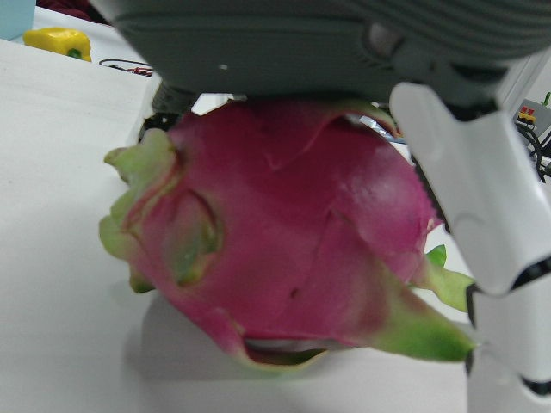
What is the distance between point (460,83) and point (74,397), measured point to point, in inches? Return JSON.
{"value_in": 5.6}
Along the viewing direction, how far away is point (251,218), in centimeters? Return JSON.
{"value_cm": 10.5}
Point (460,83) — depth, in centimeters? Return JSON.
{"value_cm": 6.9}
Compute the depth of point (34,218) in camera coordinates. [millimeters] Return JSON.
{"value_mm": 197}
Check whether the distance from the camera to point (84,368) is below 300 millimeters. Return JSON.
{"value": true}
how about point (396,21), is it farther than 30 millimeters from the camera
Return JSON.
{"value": true}
